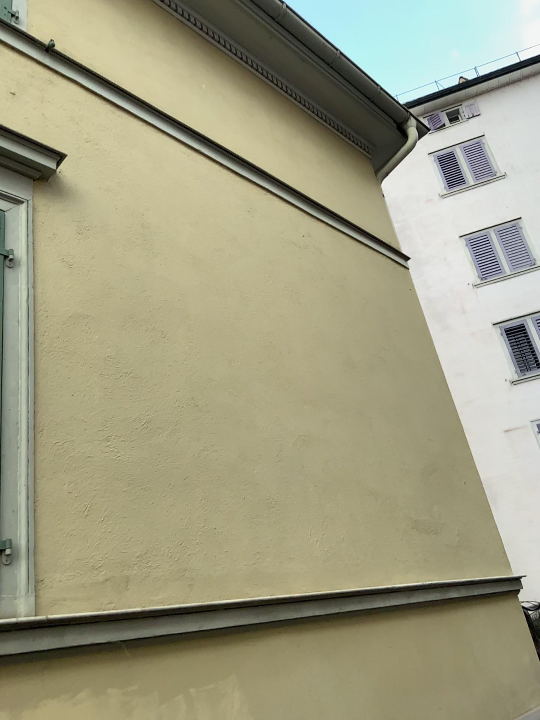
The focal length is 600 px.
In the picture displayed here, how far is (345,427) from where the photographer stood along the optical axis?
12.5 ft

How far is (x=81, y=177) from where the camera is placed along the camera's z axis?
3.09 meters

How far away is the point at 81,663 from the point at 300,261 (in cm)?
300

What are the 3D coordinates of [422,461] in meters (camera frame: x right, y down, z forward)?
(1.07, 0.74, 4.28)

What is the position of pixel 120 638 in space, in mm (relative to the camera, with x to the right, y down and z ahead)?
(-533, 995, 2135)

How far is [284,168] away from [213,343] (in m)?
2.21

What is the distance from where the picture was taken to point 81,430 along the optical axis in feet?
8.01

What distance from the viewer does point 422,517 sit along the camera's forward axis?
3.97m

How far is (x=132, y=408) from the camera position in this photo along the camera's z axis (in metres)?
2.67

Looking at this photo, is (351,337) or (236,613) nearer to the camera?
(236,613)

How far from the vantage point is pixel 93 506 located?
2330 mm

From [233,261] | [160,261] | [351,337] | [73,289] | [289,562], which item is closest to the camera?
[73,289]

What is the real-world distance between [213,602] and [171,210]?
2150 mm

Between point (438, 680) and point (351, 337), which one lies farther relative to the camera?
point (351, 337)

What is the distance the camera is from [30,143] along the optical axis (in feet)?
9.18

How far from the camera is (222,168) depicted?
4.13 meters

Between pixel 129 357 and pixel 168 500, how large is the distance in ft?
2.24

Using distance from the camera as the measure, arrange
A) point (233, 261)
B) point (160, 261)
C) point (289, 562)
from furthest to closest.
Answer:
1. point (233, 261)
2. point (160, 261)
3. point (289, 562)

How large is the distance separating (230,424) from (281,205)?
2087mm

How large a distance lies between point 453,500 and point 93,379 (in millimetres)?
2901

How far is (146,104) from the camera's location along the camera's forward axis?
12.4ft

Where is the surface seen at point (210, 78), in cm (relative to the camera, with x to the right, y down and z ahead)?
(-46, -215, 463)

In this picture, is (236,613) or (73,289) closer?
(236,613)
